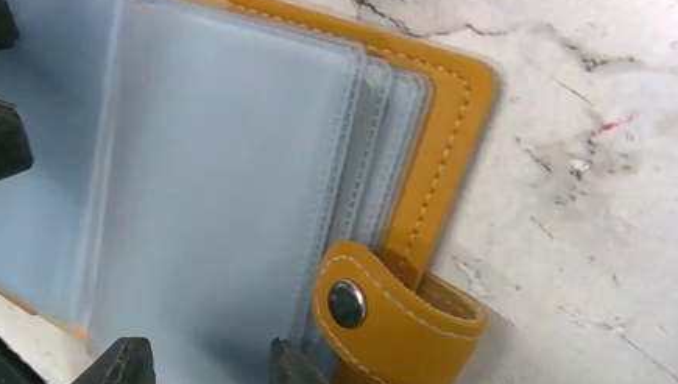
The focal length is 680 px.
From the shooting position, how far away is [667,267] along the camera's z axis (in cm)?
12.4

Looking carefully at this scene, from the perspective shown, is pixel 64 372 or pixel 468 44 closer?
pixel 468 44

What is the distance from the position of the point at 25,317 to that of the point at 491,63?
158 mm

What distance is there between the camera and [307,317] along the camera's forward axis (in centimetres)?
14.6

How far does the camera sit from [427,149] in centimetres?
13.4

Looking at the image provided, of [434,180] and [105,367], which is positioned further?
[434,180]

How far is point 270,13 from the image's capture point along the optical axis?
146 mm

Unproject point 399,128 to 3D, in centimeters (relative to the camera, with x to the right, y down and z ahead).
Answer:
(1.1, -1.2, 13.3)

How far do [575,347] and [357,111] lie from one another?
0.060 meters

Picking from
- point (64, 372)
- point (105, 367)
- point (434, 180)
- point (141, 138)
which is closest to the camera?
point (105, 367)

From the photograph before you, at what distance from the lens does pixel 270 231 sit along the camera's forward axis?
0.481 ft

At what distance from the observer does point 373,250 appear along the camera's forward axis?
0.140m

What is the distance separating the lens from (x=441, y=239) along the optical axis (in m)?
0.140

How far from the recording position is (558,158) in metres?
0.129

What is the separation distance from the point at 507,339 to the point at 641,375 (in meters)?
0.024

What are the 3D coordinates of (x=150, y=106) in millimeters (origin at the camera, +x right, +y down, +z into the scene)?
(-44, -20, 156)

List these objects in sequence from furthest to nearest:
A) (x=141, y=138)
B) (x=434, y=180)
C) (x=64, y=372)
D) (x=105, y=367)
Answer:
1. (x=64, y=372)
2. (x=141, y=138)
3. (x=434, y=180)
4. (x=105, y=367)

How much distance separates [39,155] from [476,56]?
0.114m

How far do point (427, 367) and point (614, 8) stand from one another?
0.068 m

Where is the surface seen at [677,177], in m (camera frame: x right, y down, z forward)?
(0.055, -0.002, 0.121)

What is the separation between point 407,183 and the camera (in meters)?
0.136

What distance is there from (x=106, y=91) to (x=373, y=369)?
92mm

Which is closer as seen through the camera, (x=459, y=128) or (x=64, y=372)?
(x=459, y=128)
